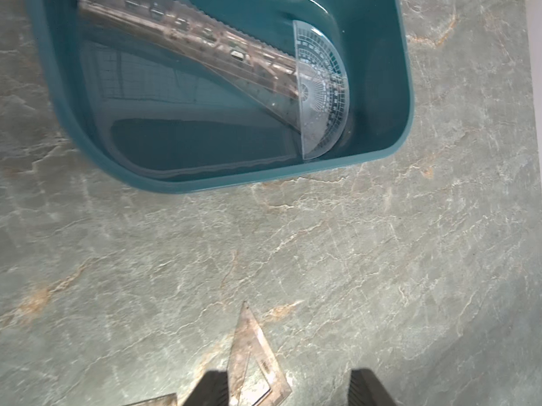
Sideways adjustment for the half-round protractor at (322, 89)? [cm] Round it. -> 4 centimeters right
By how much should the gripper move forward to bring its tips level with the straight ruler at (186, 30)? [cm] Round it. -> 18 centimeters
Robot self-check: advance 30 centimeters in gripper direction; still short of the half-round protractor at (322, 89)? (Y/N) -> N
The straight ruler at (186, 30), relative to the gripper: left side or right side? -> left
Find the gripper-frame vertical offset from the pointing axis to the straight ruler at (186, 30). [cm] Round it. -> 10 centimeters up
